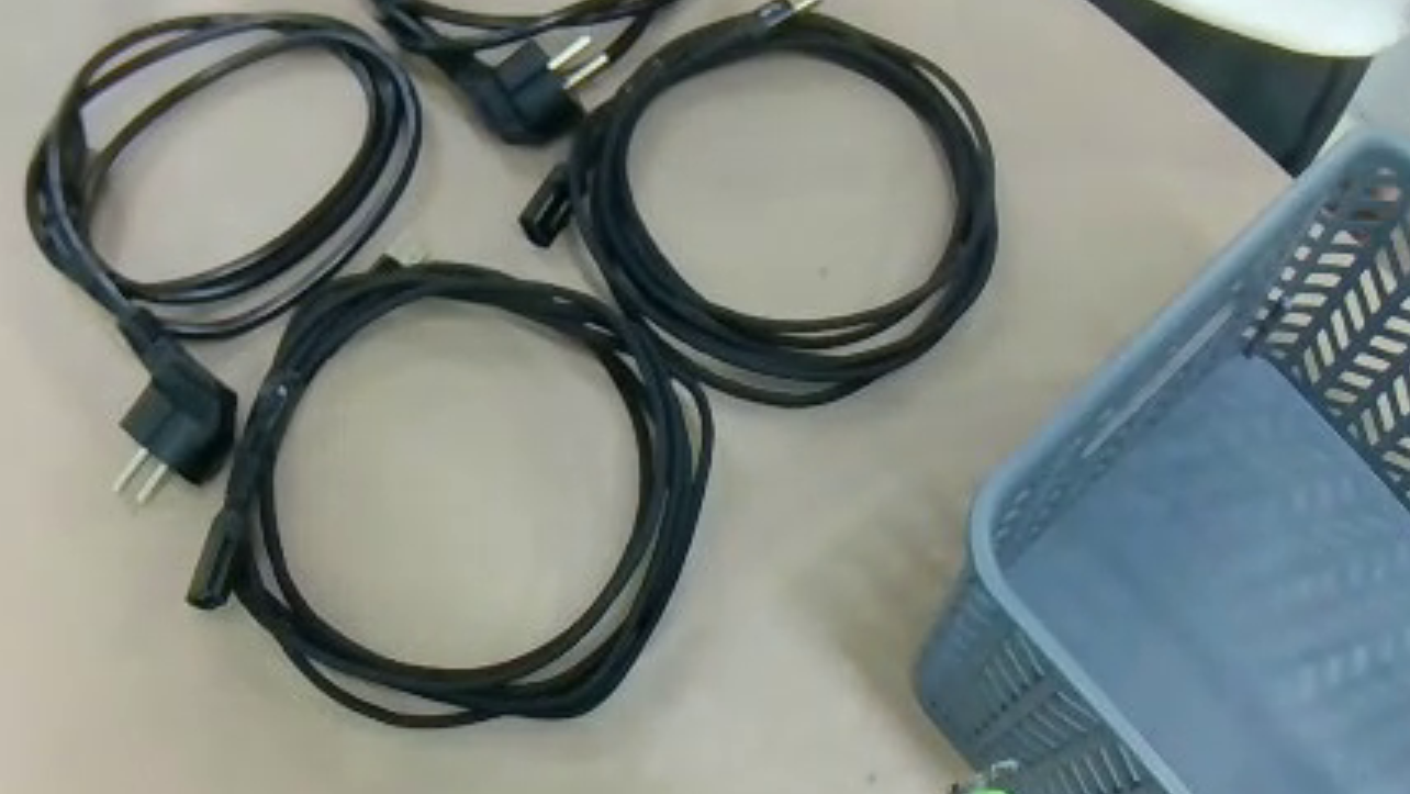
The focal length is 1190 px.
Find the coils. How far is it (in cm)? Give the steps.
Pixel: (459, 482)
Opposite edges: (371, 713), (553, 289)
Size in pixels = sqrt((553 - 371)^2 + (713 - 289)^2) = 461 px
Physical size ≈ 16.0 cm
Distance from the camera = focal length * physical size / size in pixels = 1190 * 16.0 / 461 = 41.3 cm
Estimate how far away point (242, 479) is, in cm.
38.8
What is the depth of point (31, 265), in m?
0.452
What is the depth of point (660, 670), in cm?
38.2
